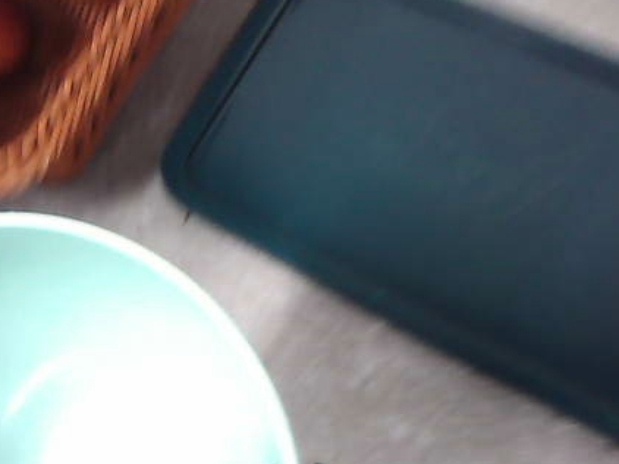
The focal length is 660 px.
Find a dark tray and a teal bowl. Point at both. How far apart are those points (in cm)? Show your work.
Dark tray: at (525, 198), depth ≈ 29.8 cm
Teal bowl: at (46, 416), depth ≈ 17.7 cm
Gap across the image ≈ 18.9 cm
Depth gap = 29.8 − 17.7 = 12.1 cm
Straight-line distance = √(gap across the image² + depth gap²) = √(18.9² + 12.1²) = 22.4 cm
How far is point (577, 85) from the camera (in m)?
0.307
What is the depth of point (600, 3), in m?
0.318
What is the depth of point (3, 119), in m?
0.343
